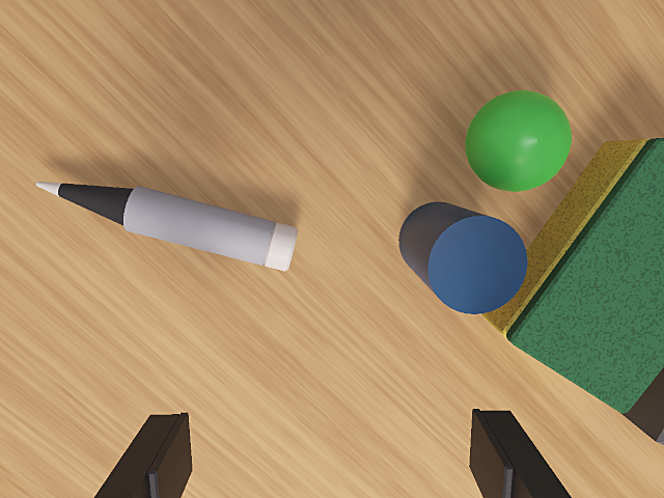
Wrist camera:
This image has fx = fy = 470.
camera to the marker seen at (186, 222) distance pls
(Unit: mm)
168
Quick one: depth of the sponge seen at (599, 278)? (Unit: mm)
164
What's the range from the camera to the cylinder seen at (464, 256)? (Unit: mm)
144
